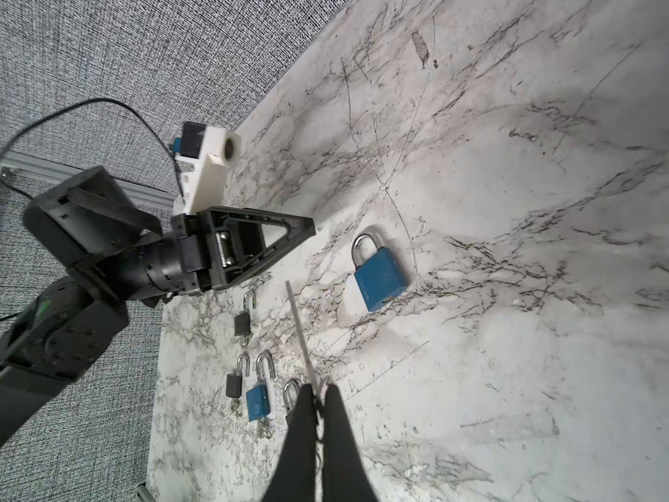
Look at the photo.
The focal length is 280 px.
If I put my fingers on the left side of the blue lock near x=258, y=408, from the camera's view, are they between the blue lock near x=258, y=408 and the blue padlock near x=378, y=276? No.
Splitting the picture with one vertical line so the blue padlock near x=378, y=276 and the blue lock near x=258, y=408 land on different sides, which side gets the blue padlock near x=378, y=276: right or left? Right.
